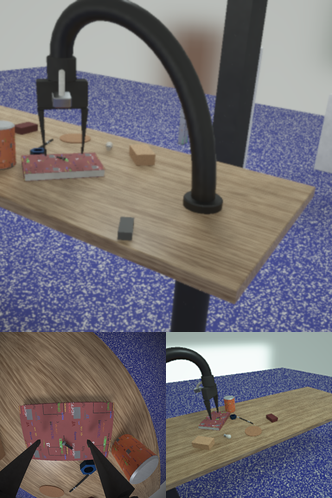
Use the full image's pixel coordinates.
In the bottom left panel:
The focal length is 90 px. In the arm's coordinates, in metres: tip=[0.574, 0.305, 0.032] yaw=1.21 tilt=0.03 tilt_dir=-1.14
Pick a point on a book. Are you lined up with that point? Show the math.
Book: at (67, 429)
Where the gripper would land: (64, 436)
Error right in the image ≈ 0.006 m
Error up in the image ≈ 0.017 m
Image right, in the arm's axes = (cos(yaw), sin(yaw)) = (cos(1.21), sin(1.21)) = (0.353, 0.936)
Image up, in the arm's axes = (-sin(yaw), cos(yaw)) = (-0.936, 0.353)
Move = error right × image right + error up × image up = 0.006 × (0.353, 0.936) + 0.017 × (-0.936, 0.353) = (-0.014, 0.012) m
Target = tip + move = (0.574, 0.305) + (-0.014, 0.012) = (0.560, 0.317) m
Length of the move = √((-0.014)² + 0.012²) = 0.018 m
Lined up (within 0.02 m)? 0.018 < 0.02, so yes
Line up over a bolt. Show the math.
Bolt: at (66, 444)
Where the gripper would land: (64, 436)
Error right in the image ≈ 0.005 m
Error up in the image ≈ -0.016 m
Image right, in the arm's axes = (cos(yaw), sin(yaw)) = (cos(1.21), sin(1.21)) = (0.353, 0.936)
Image up, in the arm's axes = (-sin(yaw), cos(yaw)) = (-0.936, 0.353)
Move = error right × image right + error up × image up = 0.005 × (0.353, 0.936) + (-0.016) × (-0.936, 0.353) = (0.017, -0.001) m
Target = tip + move = (0.574, 0.305) + (0.017, -0.001) = (0.591, 0.304) m
Length of the move = √(0.017² + (-0.001)²) = 0.017 m
Lined up already (within 0.02 m)? 0.017 < 0.02, so yes
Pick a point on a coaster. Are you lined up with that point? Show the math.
Coaster: at (51, 491)
Where the gripper would land: (64, 436)
Error right in the image ≈ -0.057 m
Error up in the image ≈ -0.250 m
Image right, in the arm's axes = (cos(yaw), sin(yaw)) = (cos(1.21), sin(1.21)) = (0.353, 0.936)
Image up, in the arm's axes = (-sin(yaw), cos(yaw)) = (-0.936, 0.353)
Move = error right × image right + error up × image up = -0.057 × (0.353, 0.936) + (-0.250) × (-0.936, 0.353) = (0.214, -0.142) m
Target = tip + move = (0.574, 0.305) + (0.214, -0.142) = (0.788, 0.163) m
Length of the move = √(0.214² + (-0.142)²) = 0.257 m
Lined up (within 0.02 m)? 0.257 ≥ 0.02, so no
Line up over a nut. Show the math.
Nut: at (89, 469)
Where the gripper would land: (64, 436)
Error right in the image ≈ 0.064 m
Error up in the image ≈ -0.110 m
Image right, in the arm's axes = (cos(yaw), sin(yaw)) = (cos(1.21), sin(1.21)) = (0.353, 0.936)
Image up, in the arm's axes = (-sin(yaw), cos(yaw)) = (-0.936, 0.353)
Move = error right × image right + error up × image up = 0.064 × (0.353, 0.936) + (-0.110) × (-0.936, 0.353) = (0.126, 0.021) m
Target = tip + move = (0.574, 0.305) + (0.126, 0.021) = (0.700, 0.326) m
Length of the move = √(0.126² + 0.021²) = 0.128 m
Lined up already (within 0.02 m)? 0.128 ≥ 0.02, so no
